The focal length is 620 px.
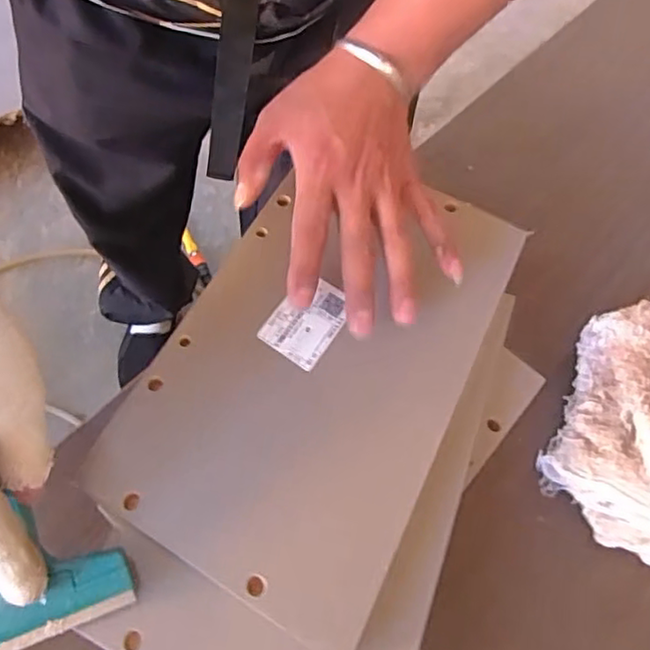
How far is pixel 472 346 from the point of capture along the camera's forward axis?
1.374ft

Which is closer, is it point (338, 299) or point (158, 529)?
point (158, 529)

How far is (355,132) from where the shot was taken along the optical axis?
1.279ft

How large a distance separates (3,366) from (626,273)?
458 mm

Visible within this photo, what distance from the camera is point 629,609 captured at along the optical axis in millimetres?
417

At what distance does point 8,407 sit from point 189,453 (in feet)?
0.373

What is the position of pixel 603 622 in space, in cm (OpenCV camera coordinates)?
(15.5, 16.6, 41.0)

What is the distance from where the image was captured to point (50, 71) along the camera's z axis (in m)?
0.555

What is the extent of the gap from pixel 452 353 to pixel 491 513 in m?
0.102

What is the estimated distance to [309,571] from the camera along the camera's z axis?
0.348 meters

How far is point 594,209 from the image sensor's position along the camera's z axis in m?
0.547

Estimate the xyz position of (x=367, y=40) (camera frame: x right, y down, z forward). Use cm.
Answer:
(2.7, -18.3, 38.9)

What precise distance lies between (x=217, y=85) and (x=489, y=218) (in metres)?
0.272

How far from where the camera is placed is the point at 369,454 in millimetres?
381

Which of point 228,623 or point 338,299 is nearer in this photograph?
point 228,623

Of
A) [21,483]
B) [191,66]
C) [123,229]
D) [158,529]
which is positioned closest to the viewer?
[21,483]

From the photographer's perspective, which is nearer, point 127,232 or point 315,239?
point 315,239

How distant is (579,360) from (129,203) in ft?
1.791

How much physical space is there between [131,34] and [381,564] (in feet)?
1.500

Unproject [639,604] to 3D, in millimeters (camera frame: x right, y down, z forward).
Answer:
(179, 159, 419)

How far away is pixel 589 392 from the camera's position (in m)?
0.450

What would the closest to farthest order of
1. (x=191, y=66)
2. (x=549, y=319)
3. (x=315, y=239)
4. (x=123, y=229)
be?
1. (x=315, y=239)
2. (x=549, y=319)
3. (x=191, y=66)
4. (x=123, y=229)

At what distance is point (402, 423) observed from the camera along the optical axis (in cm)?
39.1
